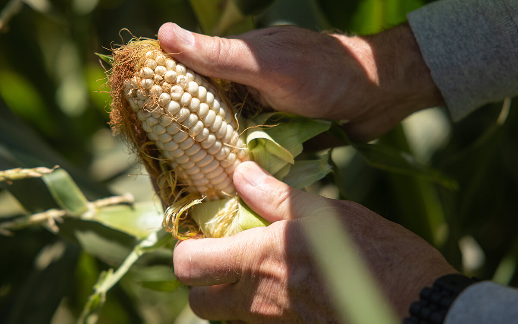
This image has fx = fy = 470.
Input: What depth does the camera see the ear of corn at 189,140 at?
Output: 31.2 centimeters
